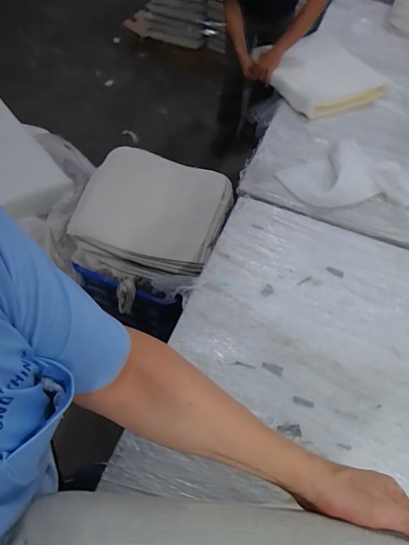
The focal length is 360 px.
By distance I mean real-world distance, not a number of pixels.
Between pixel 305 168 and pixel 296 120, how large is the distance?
0.289m

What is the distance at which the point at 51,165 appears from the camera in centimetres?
154.5

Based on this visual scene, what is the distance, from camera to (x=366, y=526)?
1.126ft

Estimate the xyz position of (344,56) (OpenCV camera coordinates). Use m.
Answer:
(0.632, -0.973, 1.600)

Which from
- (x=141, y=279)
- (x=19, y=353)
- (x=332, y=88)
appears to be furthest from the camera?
(x=332, y=88)

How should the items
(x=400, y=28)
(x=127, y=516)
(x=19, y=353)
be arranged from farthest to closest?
(x=400, y=28) → (x=127, y=516) → (x=19, y=353)

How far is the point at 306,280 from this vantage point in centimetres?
101.3

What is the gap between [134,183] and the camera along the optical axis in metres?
1.395

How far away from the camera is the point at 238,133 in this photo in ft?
6.951

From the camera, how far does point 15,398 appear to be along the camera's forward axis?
0.248 metres

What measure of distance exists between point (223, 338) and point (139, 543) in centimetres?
61.3

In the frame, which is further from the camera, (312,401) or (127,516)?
(312,401)

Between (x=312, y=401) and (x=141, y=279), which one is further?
(x=141, y=279)

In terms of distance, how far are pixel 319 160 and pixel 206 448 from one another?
116.0cm

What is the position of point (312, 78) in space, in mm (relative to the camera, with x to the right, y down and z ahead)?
(467, -838, 1538)

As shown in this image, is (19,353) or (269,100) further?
(269,100)

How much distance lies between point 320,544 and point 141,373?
228 millimetres

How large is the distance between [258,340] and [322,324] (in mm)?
184

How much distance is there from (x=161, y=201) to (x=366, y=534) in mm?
1187

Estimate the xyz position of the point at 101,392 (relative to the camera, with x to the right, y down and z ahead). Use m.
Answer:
(-0.104, 0.121, 0.358)

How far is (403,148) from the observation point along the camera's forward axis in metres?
1.350

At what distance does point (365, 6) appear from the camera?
217.4 centimetres

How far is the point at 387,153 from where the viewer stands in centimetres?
133.3
